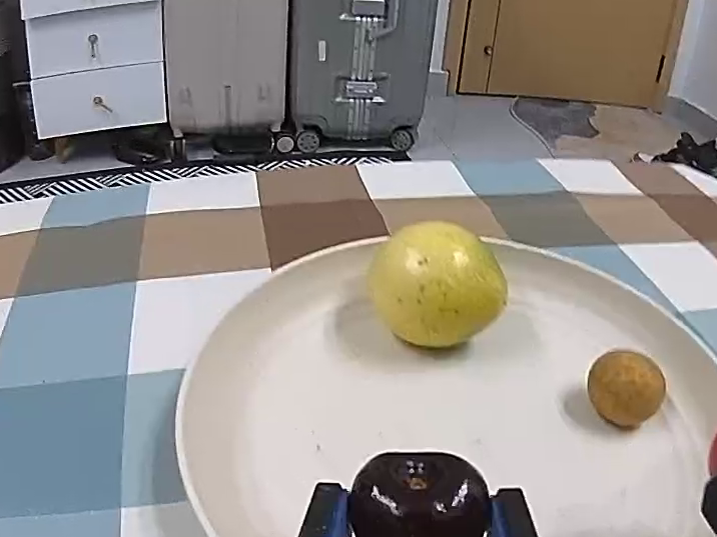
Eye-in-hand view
Which way along the image's horizontal axis does the dark cherry need to go to meet the white plate at pixel (297, 388)? Reply with left or right.
Left.
which direction does the white plate at pixel (297, 388) need to be dragged to reach the large yellow-green fruit at pixel (437, 284), right or left?
Right.
Would getting the white plate at pixel (297, 388) to the dark cherry involve moving it closer to the camera or farther from the camera?
Closer.
To get the dark cherry to the white plate at pixel (297, 388), which way does it have to go in the frame: down or up?
Up.
To get to the large yellow-green fruit at pixel (437, 284), which way along the depth axis does the dark cherry move, closer to the camera or farther from it?
Farther.
